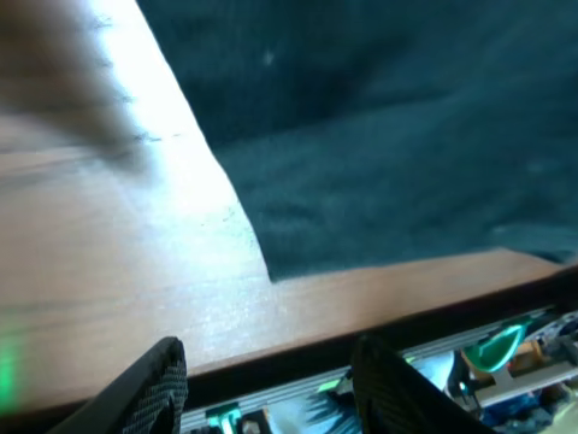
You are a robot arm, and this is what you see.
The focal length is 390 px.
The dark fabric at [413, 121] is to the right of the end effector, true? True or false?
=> true
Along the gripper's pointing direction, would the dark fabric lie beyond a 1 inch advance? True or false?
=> true
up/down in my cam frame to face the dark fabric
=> up
